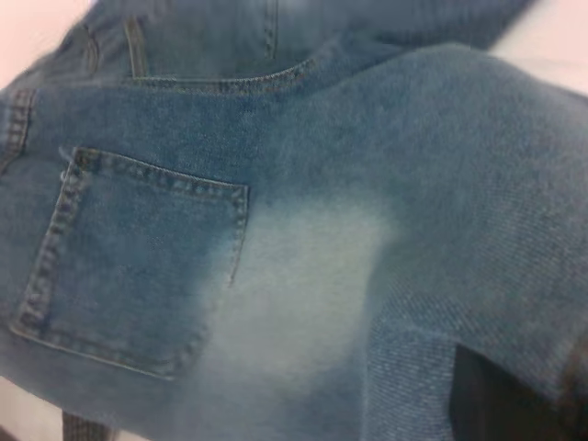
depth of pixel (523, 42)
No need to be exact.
296 mm

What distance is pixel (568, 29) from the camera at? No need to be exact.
284 mm

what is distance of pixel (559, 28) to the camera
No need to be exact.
286 mm

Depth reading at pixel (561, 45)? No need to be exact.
286 mm

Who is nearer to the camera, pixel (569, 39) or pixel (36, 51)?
Pixel (569, 39)

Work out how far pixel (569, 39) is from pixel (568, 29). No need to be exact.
5 mm

